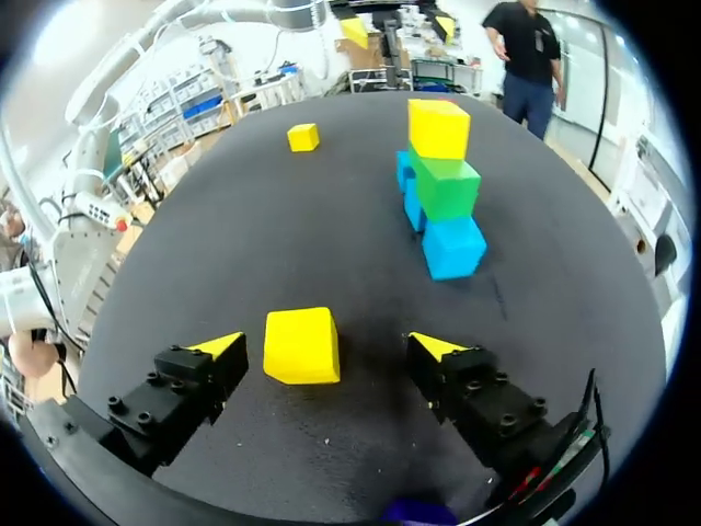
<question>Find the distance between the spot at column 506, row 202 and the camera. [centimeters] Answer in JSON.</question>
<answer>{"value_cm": 17.2}</answer>
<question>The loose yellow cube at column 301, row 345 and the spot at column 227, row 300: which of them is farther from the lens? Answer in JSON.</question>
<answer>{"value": "spot at column 227, row 300"}</answer>
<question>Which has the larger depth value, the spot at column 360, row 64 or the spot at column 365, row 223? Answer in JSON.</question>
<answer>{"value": "spot at column 360, row 64"}</answer>
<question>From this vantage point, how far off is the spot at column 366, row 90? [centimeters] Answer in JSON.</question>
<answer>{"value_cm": 288.6}</answer>
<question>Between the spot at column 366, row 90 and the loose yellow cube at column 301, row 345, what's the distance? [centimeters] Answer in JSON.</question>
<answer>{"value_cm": 382.2}</answer>
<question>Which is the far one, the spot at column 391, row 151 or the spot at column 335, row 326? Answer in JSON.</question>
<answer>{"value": "spot at column 391, row 151"}</answer>
